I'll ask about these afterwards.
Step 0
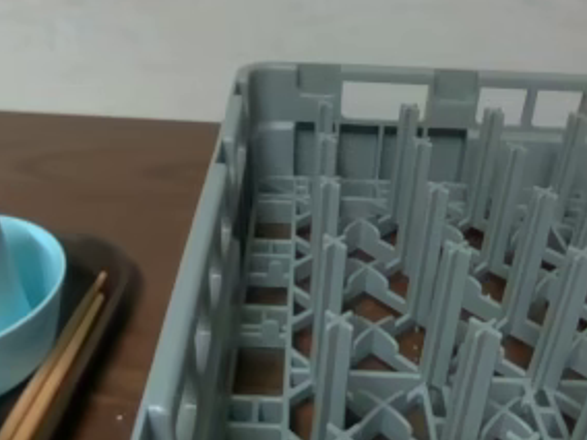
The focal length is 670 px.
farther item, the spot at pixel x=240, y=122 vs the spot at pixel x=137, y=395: The spot at pixel x=240, y=122
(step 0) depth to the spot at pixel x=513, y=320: 357 mm
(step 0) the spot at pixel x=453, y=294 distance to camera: 302 mm
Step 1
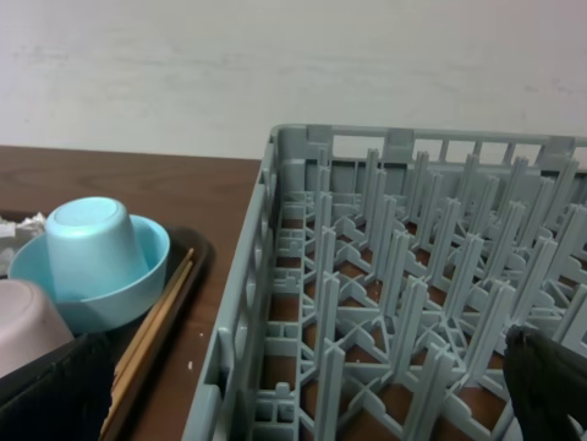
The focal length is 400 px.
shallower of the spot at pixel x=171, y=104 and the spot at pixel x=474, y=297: The spot at pixel x=474, y=297
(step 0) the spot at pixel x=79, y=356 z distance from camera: 324 mm
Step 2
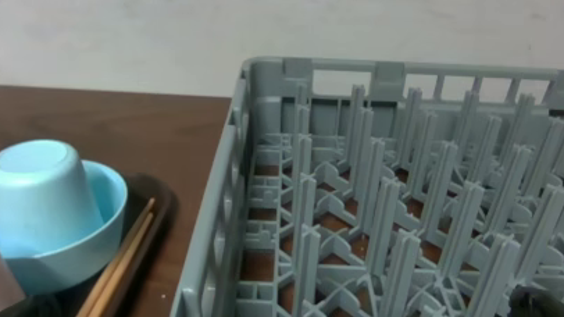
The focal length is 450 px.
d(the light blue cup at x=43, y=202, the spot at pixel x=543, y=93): 453 mm
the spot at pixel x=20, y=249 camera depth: 283 mm
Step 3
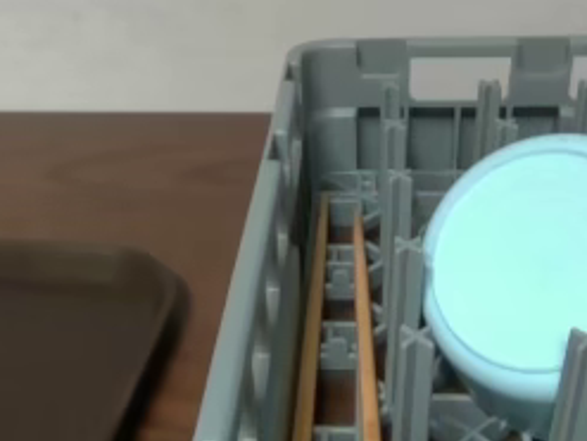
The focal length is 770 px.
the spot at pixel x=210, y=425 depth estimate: 197 mm
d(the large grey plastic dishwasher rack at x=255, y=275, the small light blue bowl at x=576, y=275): 109 mm
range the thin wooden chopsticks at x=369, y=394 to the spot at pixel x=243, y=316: 103 mm
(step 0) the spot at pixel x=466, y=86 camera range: 428 mm
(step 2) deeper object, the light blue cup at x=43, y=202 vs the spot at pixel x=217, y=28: The spot at pixel x=217, y=28
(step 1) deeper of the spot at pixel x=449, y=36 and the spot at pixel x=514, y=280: The spot at pixel x=449, y=36
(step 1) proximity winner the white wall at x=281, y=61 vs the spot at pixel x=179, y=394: The spot at pixel x=179, y=394
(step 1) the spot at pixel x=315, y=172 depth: 453 mm
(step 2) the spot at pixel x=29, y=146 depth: 298 mm
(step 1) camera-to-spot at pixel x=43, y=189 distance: 512 mm
